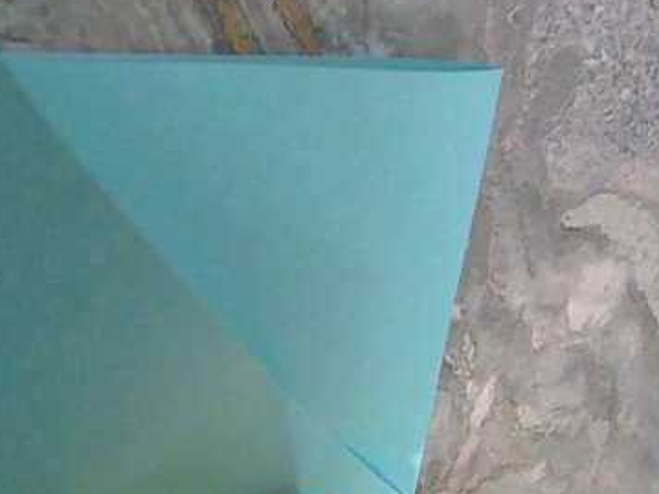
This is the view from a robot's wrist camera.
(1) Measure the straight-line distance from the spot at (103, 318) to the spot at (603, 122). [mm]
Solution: 93mm
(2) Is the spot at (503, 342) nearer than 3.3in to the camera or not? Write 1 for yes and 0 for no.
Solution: 0
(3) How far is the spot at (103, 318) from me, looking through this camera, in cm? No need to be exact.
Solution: 6cm
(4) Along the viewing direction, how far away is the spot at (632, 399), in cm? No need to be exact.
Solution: 18cm
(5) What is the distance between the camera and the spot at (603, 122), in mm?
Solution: 123mm
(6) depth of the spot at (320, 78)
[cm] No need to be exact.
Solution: 7cm
